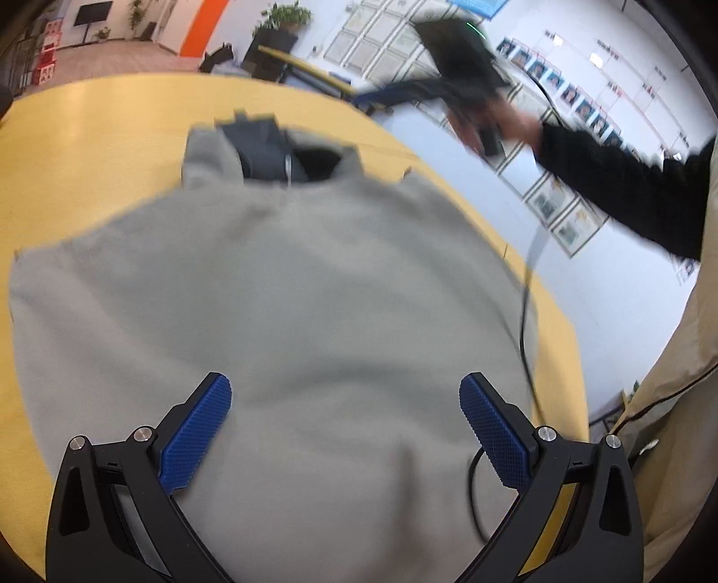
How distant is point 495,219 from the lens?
1546mm

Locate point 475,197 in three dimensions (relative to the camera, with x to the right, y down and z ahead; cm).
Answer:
(84.9, -64.6, 157.5)

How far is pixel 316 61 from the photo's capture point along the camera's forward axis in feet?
5.85

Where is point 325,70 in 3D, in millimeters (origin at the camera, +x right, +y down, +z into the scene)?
(-172, -1955, 1784)

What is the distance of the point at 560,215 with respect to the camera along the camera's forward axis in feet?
4.17

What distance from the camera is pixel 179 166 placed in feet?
0.70

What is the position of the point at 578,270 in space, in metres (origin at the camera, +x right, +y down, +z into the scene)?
(1.502, -0.167, 1.296)

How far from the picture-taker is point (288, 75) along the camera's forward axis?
180.4 cm

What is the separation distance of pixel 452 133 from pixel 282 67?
1595 mm

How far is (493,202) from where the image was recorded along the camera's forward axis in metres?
1.51

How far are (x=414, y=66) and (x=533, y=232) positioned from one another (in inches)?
55.62

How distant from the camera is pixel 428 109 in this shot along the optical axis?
1503mm

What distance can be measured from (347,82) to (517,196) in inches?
60.51

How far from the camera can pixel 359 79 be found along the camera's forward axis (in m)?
1.68

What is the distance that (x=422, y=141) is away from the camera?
63.87 inches
